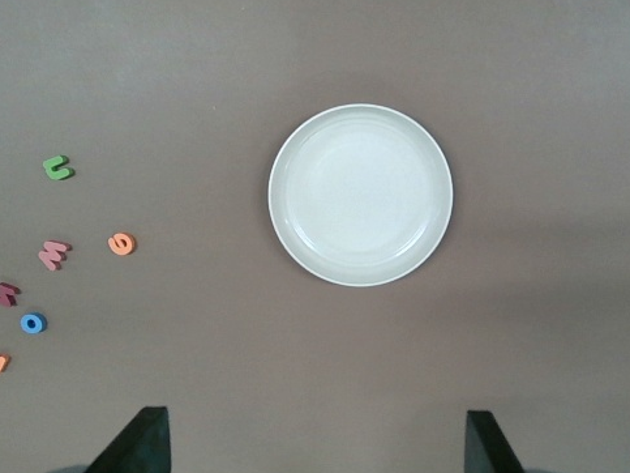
Does the beige plate at (x=361, y=196) have a width larger than 0.3 m? (yes/no)
no
